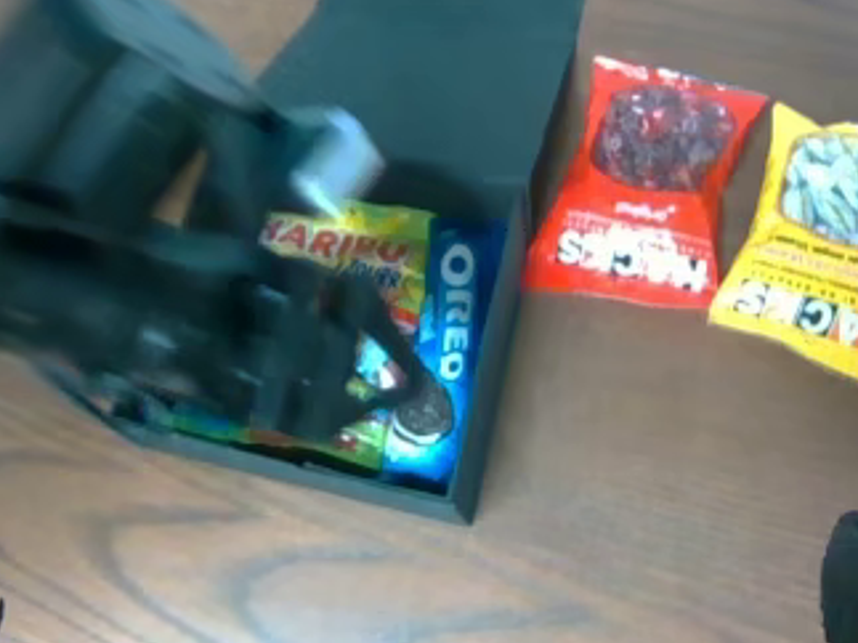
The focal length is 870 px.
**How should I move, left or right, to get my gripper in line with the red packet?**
Right.

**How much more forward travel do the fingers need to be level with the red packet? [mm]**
~406 mm.

